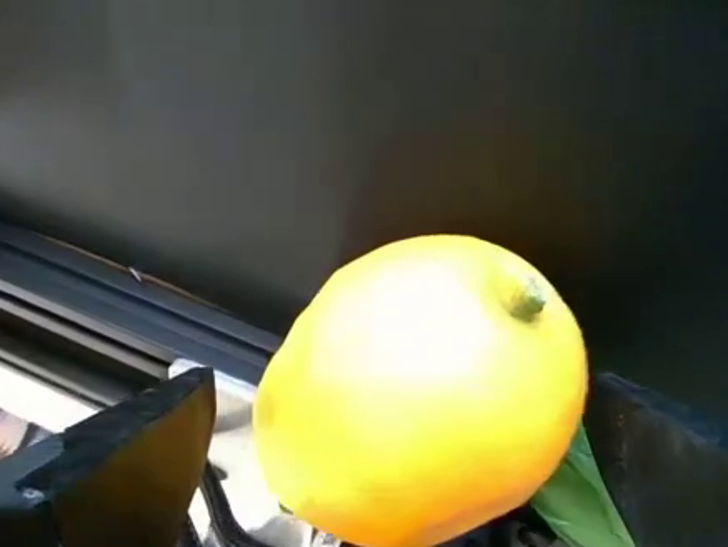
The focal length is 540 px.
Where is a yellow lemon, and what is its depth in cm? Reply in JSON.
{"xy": [422, 409], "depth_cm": 8.7}
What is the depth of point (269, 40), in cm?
10.1
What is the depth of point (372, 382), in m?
0.090
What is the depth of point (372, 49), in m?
0.096
